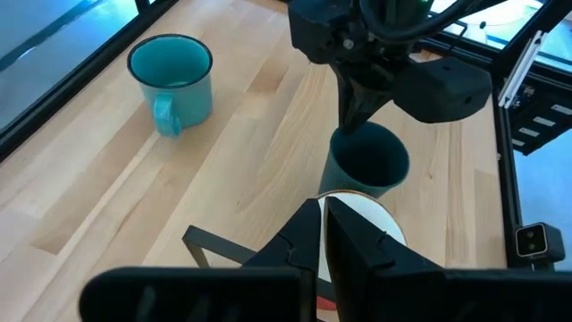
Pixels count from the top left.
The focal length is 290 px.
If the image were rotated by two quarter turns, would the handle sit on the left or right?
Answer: right
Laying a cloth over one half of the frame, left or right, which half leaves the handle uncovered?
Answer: right
